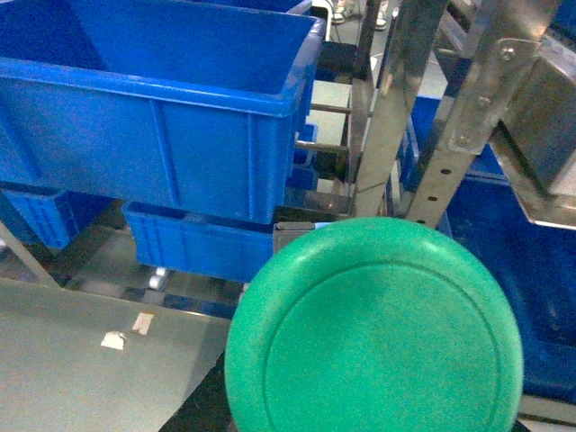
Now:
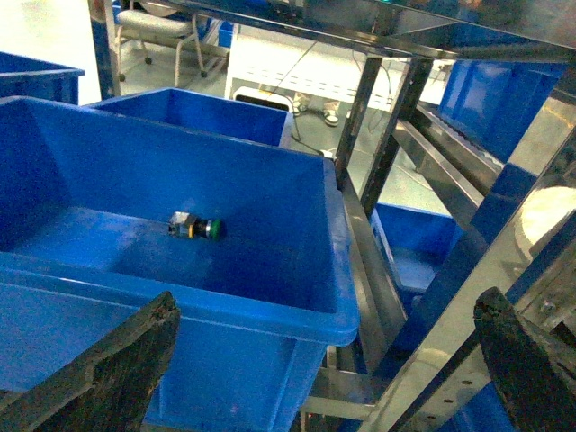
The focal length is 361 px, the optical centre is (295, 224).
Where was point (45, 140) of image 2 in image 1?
[85, 31]
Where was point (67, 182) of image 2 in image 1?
[107, 68]
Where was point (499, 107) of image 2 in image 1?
out of view
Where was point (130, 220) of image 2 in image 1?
hidden
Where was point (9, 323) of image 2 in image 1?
[63, 125]
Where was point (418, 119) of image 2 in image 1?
out of view
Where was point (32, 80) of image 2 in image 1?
out of view
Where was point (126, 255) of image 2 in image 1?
hidden
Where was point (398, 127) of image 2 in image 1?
out of view
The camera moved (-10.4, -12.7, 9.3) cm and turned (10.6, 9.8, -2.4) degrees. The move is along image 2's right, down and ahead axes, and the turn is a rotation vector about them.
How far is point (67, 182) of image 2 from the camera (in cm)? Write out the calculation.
In image 1: (107, 68)
Lens distortion: small
Corrected for the turn = (107, 68) rotated by (-10.6, -9.8, 2.4) degrees = (42, 121)
Disparity in y = 121 − 182 = -61 px
Pixels from centre = 121 − 224 = -103 px
Depth = (focal length × move down − pixels from centre × move ahead) / disparity = (361 × (-12.7) − (-103) × 9.3) / (-61) = (-4584.7 − (-957.9)) / (-61) = -3626.8 / (-61) = 59.5 cm
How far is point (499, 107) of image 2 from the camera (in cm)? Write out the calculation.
In image 1: out of view, so can't triangulate
Depth by eye ≈ 73.6 cm
